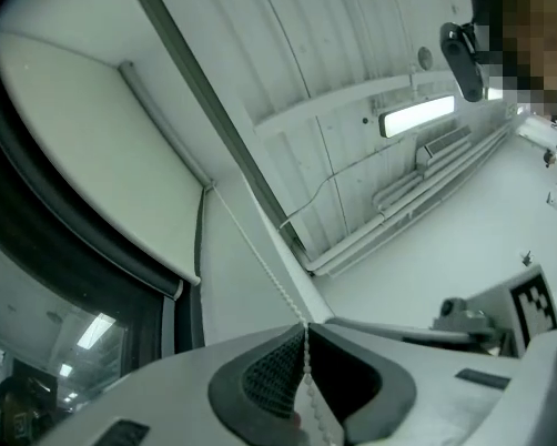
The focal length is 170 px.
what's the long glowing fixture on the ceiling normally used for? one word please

lighting

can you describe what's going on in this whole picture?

it's a tilted wide-angle view looking up inside a room with pale walls and a panelled ceiling with pipes and a lit fixture. there's a dark-framed window with a partly lowered blind on the left, and a beaded chain hangs down towards the dark gripper jaws at the bottom. a black and white patterned marker shows at the right edge.

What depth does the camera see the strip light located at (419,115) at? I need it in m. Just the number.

1.00

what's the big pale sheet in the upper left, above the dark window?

it's a roller blind.

